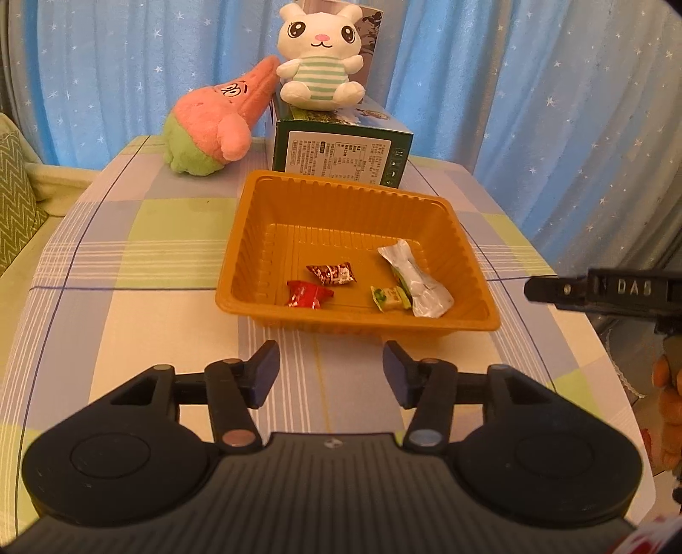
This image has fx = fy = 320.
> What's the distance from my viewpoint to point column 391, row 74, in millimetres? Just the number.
594
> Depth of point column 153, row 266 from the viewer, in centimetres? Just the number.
33.1
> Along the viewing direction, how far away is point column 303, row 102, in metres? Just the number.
0.391
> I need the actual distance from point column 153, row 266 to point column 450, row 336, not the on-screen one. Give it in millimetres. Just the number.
355
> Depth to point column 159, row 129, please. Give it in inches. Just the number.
29.6
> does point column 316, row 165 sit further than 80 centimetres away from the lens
no
